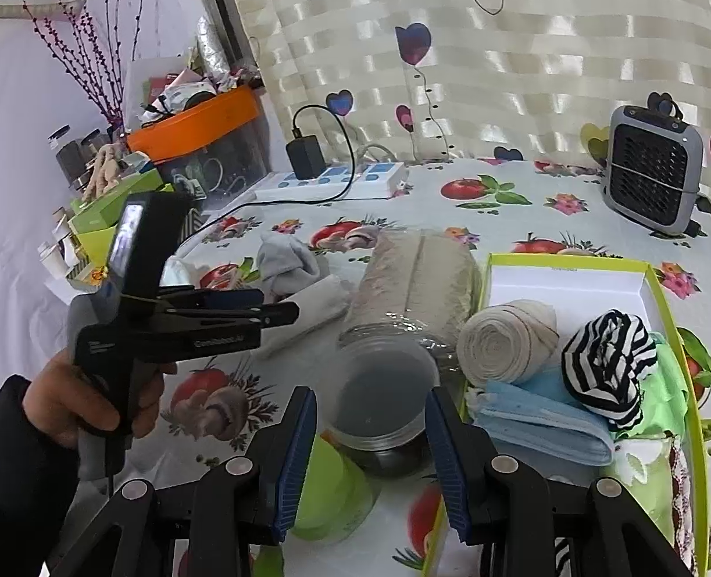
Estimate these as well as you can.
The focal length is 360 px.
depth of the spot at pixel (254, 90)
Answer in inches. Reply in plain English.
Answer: The spot at pixel (254, 90) has a depth from the camera of 24.9 in.
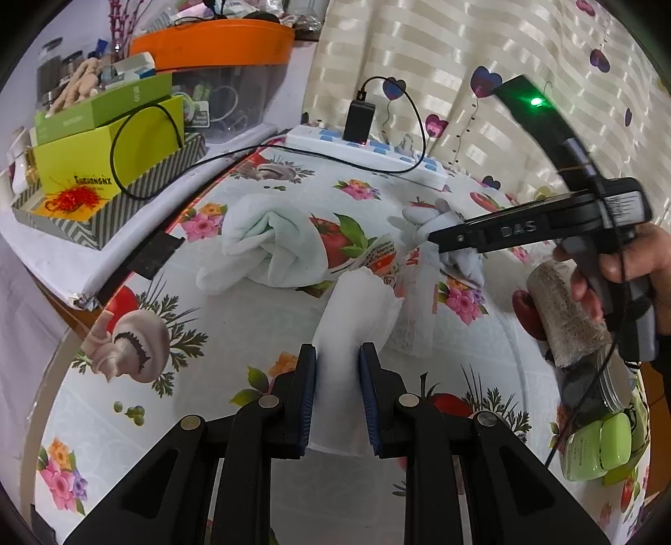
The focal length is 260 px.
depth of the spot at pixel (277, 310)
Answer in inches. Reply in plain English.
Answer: The spot at pixel (277, 310) has a depth from the camera of 6.7 in.
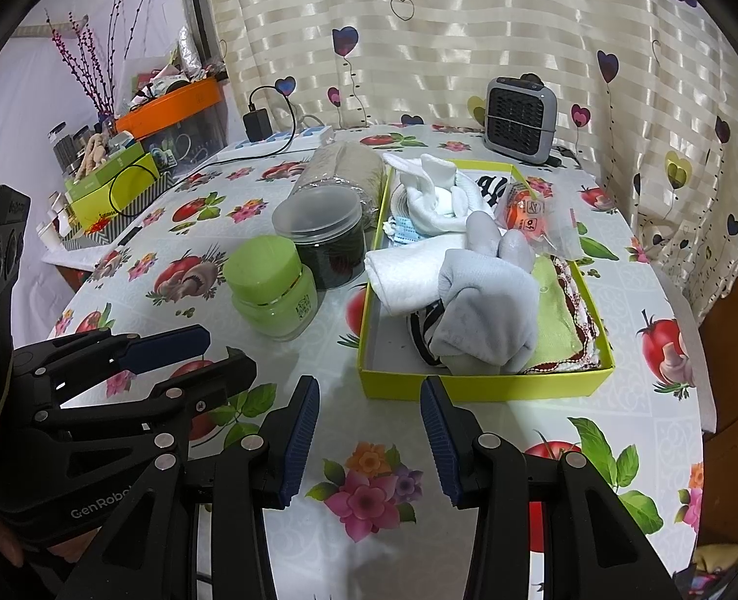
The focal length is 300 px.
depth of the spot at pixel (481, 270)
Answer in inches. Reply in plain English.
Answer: The spot at pixel (481, 270) has a depth from the camera of 5.4 in.
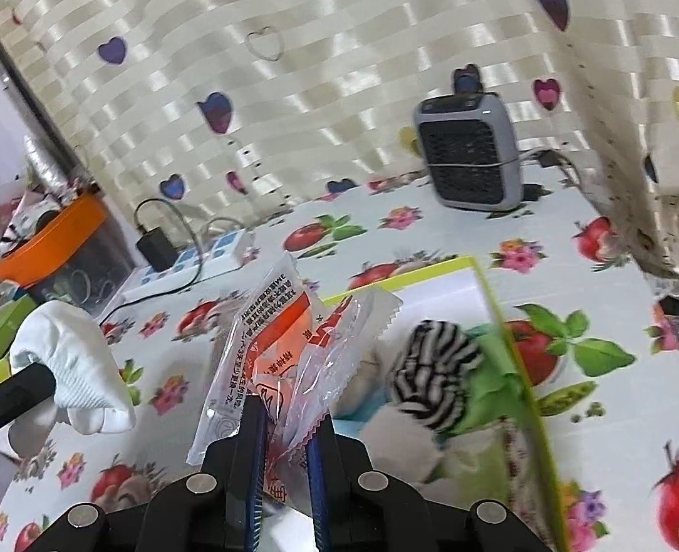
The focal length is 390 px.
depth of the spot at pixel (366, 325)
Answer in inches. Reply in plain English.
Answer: The spot at pixel (366, 325) has a depth from the camera of 4.0 in.
